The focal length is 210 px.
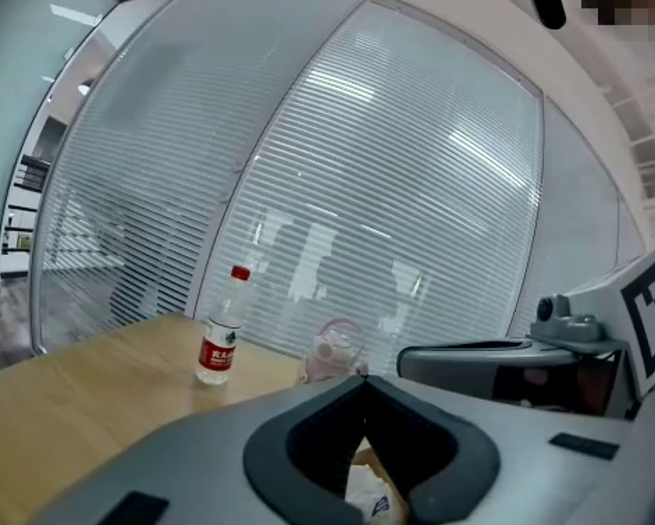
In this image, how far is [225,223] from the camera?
0.589 meters

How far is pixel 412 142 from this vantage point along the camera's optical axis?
23.63 inches

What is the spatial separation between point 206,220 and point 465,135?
2.973ft

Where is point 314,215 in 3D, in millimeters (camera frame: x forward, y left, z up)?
(597, 37, 135)

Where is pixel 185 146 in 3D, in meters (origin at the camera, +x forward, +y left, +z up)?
(0.574, 0.456, 0.361)

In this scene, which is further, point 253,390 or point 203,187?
point 203,187

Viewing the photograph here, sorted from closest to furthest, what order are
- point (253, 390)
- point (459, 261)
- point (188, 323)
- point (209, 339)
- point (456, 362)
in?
1. point (456, 362)
2. point (209, 339)
3. point (253, 390)
4. point (188, 323)
5. point (459, 261)

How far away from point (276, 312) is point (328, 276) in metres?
0.185

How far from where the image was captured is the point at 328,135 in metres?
0.595

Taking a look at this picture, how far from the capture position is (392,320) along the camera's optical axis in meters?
0.598

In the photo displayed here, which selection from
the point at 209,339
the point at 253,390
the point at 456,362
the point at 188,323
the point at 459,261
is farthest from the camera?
the point at 459,261

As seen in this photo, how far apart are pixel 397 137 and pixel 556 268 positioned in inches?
35.15

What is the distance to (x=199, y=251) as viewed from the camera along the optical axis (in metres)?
0.571

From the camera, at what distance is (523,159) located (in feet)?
1.973

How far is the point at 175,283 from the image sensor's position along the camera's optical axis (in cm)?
57.0

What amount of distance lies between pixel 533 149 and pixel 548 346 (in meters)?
1.082

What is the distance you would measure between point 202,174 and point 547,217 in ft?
4.261

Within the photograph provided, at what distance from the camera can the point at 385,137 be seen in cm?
59.9

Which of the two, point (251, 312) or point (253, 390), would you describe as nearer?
point (253, 390)

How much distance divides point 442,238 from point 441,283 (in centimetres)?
14.5

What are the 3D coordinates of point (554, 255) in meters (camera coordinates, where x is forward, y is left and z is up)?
(0.592, -0.972, 0.045)

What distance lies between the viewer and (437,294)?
598mm
